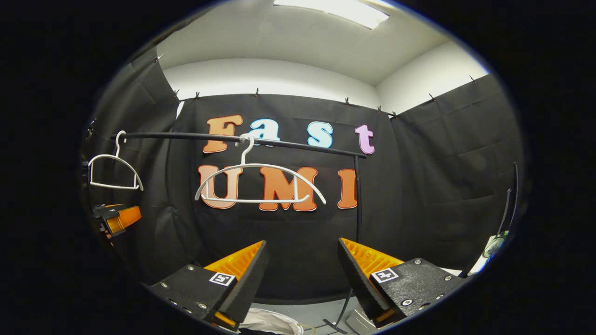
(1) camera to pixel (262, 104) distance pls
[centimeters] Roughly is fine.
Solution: Estimated at 106 cm.
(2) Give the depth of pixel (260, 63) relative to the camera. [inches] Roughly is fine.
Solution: That's 62 in.
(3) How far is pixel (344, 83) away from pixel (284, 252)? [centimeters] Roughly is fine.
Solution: It's about 261 cm.
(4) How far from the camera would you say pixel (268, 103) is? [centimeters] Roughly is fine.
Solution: Somewhere near 107 cm.
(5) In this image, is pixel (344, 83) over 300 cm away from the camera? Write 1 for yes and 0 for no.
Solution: 0
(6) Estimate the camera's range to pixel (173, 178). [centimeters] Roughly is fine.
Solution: Estimated at 78 cm.
